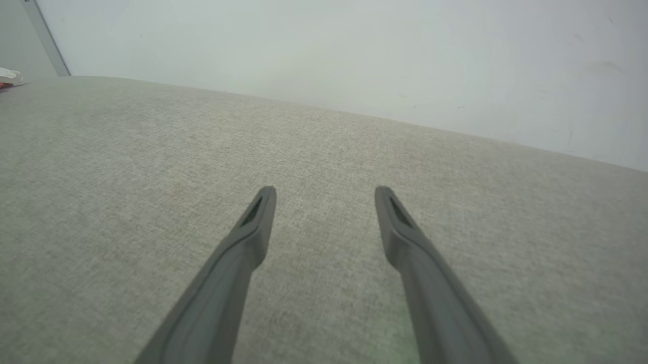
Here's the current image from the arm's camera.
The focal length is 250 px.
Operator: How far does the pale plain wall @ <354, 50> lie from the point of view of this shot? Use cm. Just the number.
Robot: 40.0
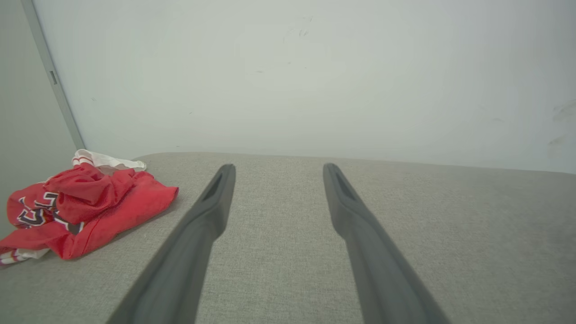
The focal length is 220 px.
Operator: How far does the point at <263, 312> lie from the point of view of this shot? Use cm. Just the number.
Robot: 19.6
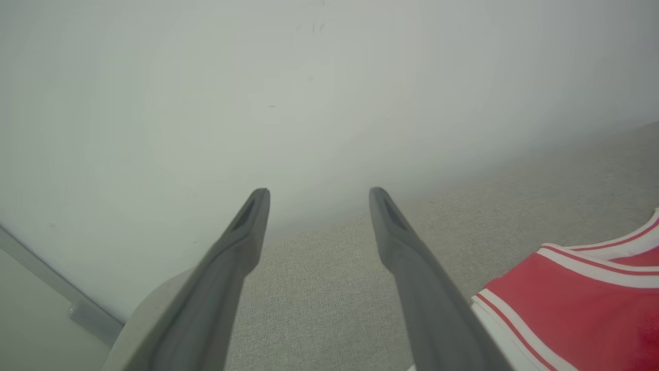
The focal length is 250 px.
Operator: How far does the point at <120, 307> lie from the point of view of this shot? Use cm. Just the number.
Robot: 62.2
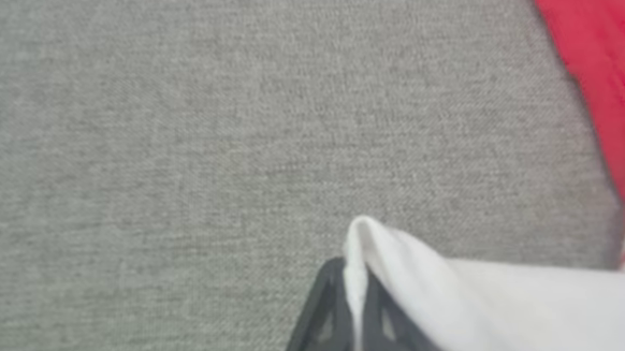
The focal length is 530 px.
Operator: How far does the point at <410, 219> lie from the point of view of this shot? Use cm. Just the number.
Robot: 11.1
